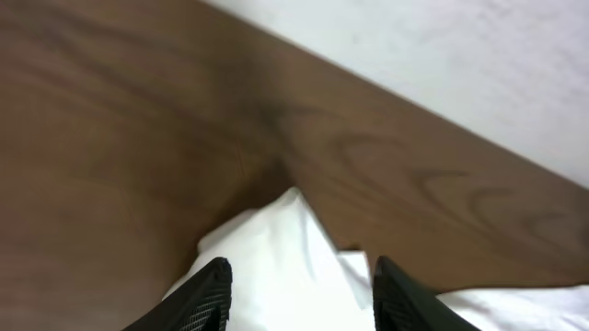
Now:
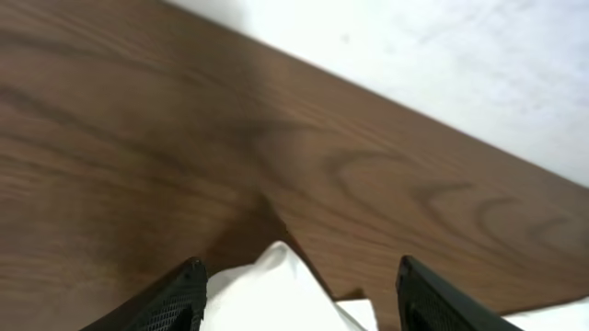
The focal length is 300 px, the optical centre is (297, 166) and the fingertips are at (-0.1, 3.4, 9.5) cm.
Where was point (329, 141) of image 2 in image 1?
[338, 124]
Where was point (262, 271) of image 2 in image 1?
[277, 207]
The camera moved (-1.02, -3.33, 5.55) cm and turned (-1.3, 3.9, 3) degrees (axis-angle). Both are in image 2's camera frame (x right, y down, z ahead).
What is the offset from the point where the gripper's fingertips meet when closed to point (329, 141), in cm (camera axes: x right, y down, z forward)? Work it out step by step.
Same point in image 1: (338, 124)
Lens distortion: small
With the camera's turn undone = (338, 124) rotated by (1.3, -3.9, -3) degrees = (315, 116)
Parallax in y = 116 − 141 = -25 px
Pixels from centre = 116 − 166 = -50 px
Depth = (focal length × move down − pixels from centre × move ahead) ÷ parallax = (300 × (-3.33) − (-50) × 5.55) ÷ (-25) = (-999 − (-277.5)) ÷ (-25) = -721.5 ÷ (-25) = 28.9 cm
Right of the camera = (x − centre x) × depth ÷ focal length = (329 − 297) × 28.9 ÷ 300 = 3.1 cm
Down from the camera = (y − centre y) × depth ÷ focal length = (141 − 166) × 28.9 ÷ 300 = -2.4 cm
From the fingertips = (right, down, depth) − fingertips = (3.1, -2.4, 28.9) − (-0.1, 3.4, 9.5) = (3.2, -5.8, 19.4) cm
Would closing now pinch that exact spot? no
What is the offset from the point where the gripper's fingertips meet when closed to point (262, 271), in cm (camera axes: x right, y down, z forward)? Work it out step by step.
Same point in image 1: (277, 207)
Lens distortion: small
With the camera's turn undone = (277, 207) rotated by (1.3, -3.9, -3) degrees = (258, 202)
Parallax in y = 202 − 271 = -69 px
Pixels from centre = 202 − 166 = 36 px
Depth = (focal length × move down − pixels from centre × move ahead) ÷ parallax = (300 × (-3.33) − 36 × 5.55) ÷ (-69) = (-999 − 199.8) ÷ (-69) = -1198.8 ÷ (-69) = 17.4 cm
Right of the camera = (x − centre x) × depth ÷ focal length = (262 − 297) × 17.4 ÷ 300 = -2.0 cm
Down from the camera = (y − centre y) × depth ÷ focal length = (271 − 166) × 17.4 ÷ 300 = 6.1 cm
From the fingertips = (right, down, depth) − fingertips = (-2.0, 6.1, 17.4) − (-0.1, 3.4, 9.5) = (-1.9, 2.7, 7.9) cm
Would closing now pinch that exact spot? no
